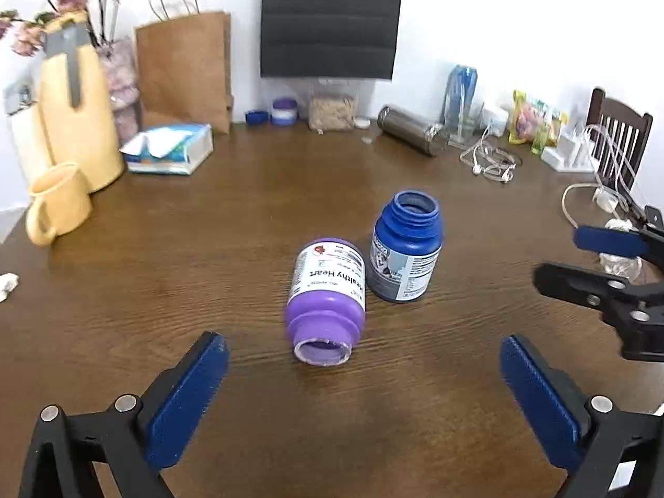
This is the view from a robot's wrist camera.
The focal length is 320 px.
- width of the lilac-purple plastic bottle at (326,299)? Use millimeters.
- Around 57 millimeters.
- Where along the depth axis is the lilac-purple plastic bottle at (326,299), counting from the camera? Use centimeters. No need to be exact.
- Around 22 centimeters.
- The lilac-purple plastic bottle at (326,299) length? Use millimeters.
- Around 105 millimeters.
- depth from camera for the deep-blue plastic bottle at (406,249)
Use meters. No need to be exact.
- Around 0.28 meters.
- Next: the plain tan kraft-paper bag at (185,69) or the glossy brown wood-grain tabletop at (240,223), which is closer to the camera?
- The glossy brown wood-grain tabletop.
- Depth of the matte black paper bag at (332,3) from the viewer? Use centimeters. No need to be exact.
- Around 48 centimeters.
